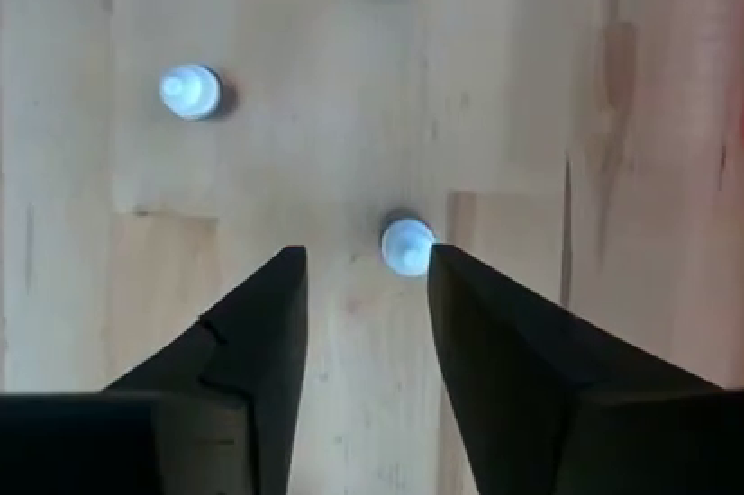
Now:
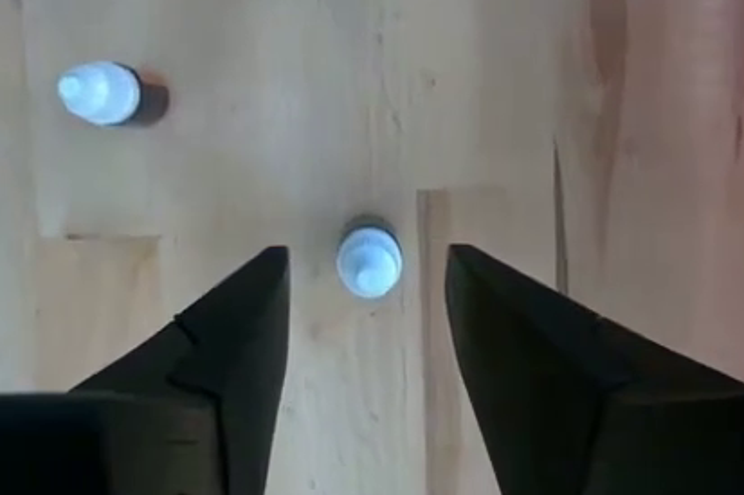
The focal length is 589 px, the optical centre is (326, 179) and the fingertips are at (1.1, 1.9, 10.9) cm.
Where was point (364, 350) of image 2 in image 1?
[393, 325]
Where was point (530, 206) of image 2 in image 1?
[543, 209]
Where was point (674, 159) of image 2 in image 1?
[667, 178]
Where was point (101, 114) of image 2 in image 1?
[190, 109]
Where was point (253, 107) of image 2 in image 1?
[311, 110]
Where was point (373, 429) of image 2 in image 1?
[396, 397]
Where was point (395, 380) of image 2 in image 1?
[418, 353]
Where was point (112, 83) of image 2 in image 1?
[202, 83]
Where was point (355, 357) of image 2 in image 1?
[385, 331]
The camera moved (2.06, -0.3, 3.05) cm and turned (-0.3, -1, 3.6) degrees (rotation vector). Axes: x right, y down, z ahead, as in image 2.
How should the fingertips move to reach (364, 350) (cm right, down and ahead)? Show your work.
In image 1: (393, 325)
Lens distortion: small
Corrected for the turn = (393, 325) rotated by (0.3, 1, -3.6) degrees = (412, 317)
Shift in x = 412 − 364 = 48 px
Pixels from centre = 412 − 326 = 86 px
Depth = (focal length × move right − pixels from centre × move ahead) ÷ shift = (589 × 2.06 − 86 × 3.05) ÷ 48 = (1213.34 − 262.3) ÷ 48 = 951.04 ÷ 48 = 19.8 cm
Right of the camera = (x − centre x) × depth ÷ focal length = (364 − 326) × 19.8 ÷ 589 = 1.3 cm
Down from the camera = (y − centre y) × depth ÷ focal length = (350 − 179) × 19.8 ÷ 589 = 5.7 cm
Offset = (right, down, depth) − fingertips = (1.3, 5.7, 19.8) − (1.1, 1.9, 10.9) = (0.2, 3.8, 8.9) cm
Is that point where the fingertips would close? no
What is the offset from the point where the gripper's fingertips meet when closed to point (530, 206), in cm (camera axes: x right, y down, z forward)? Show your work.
In image 1: (543, 209)
Lens distortion: small
Corrected for the turn = (543, 209) rotated by (0.3, 1, -3.6) degrees = (556, 192)
Shift in x = 556 − 530 = 26 px
Pixels from centre = 556 − 326 = 230 px
Depth = (focal length × move right − pixels from centre × move ahead) ÷ shift = (589 × 2.06 − 230 × 3.05) ÷ 26 = (1213.34 − 701.5) ÷ 26 = 511.84 ÷ 26 = 19.7 cm
Right of the camera = (x − centre x) × depth ÷ focal length = (530 − 326) × 19.7 ÷ 589 = 6.8 cm
Down from the camera = (y − centre y) × depth ÷ focal length = (206 − 179) × 19.7 ÷ 589 = 0.9 cm
Offset = (right, down, depth) − fingertips = (6.8, 0.9, 19.7) − (1.1, 1.9, 10.9) = (5.7, -1.0, 8.8) cm
Is that point where the fingertips would close? no
